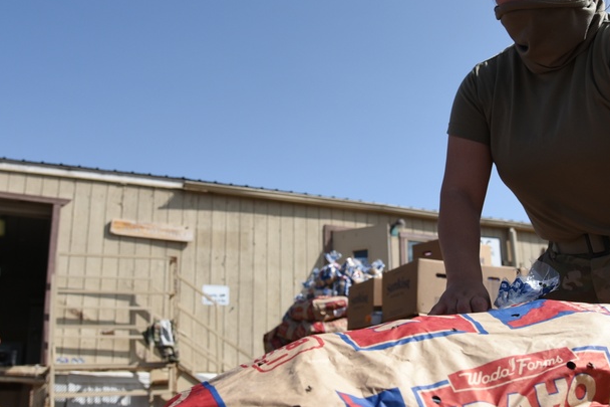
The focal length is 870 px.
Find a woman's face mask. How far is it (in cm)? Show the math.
Position in the image: (550, 27)
Edge pixels: (510, 36), (601, 14)
Size in the image = √((601 - 510)² + (36 - 14)²) = 94 px
Physical size ≈ 16.9 cm
Distance from the camera = focal length · physical size / size in the image = 870 · 16.9 / 94 = 156.4 cm
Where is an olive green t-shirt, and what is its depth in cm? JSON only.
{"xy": [581, 131], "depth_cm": 152.5}
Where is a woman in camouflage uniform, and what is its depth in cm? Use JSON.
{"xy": [596, 151], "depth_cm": 150.6}
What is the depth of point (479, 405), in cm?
117.1
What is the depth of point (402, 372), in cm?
118.8
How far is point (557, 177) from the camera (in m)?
1.567
